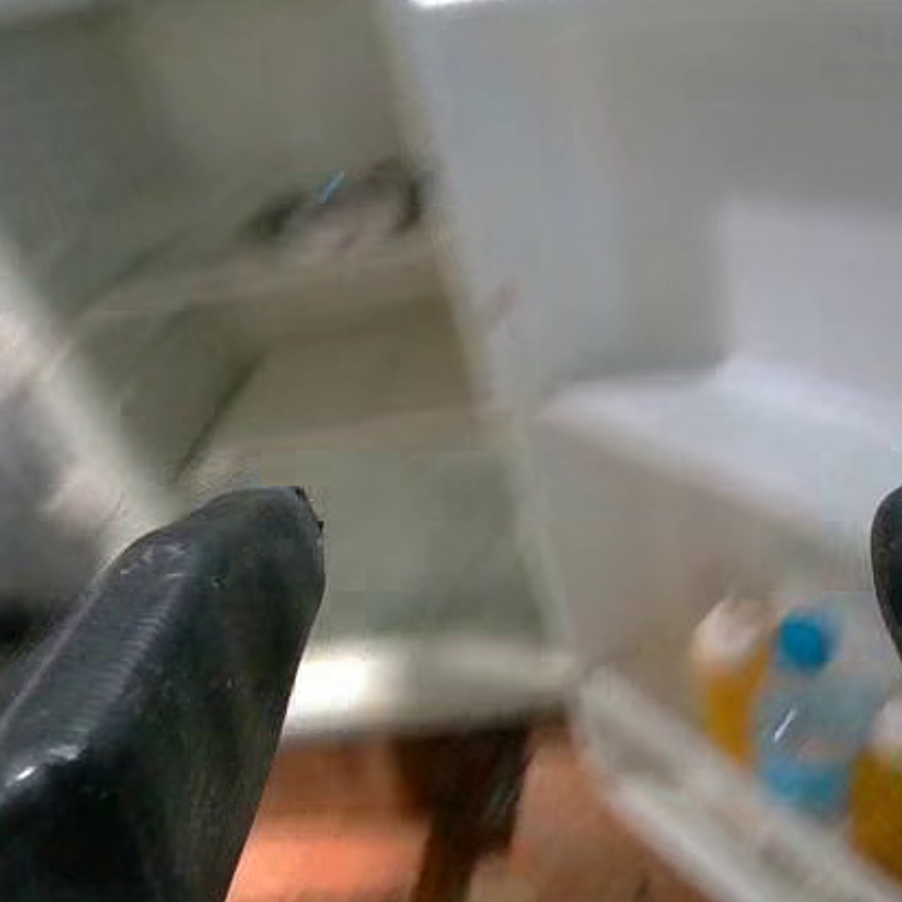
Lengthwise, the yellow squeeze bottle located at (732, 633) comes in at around 0.093 meters.
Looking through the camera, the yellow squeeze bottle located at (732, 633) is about 0.515 meters away.
